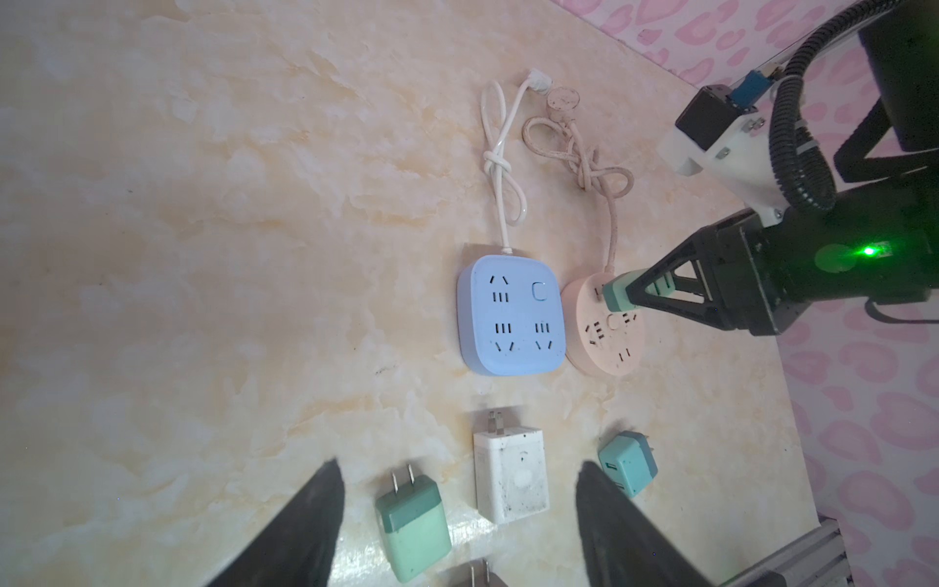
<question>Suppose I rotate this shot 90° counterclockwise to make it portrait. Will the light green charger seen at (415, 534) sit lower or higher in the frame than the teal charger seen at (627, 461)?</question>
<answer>Lower.</answer>
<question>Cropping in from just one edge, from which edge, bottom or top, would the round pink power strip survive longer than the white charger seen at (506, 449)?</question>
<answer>Bottom.</answer>
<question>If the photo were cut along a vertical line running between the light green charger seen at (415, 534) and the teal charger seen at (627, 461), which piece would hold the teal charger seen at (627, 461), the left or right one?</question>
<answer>Right.</answer>
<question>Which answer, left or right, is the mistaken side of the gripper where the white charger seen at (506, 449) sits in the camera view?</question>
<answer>Left.</answer>
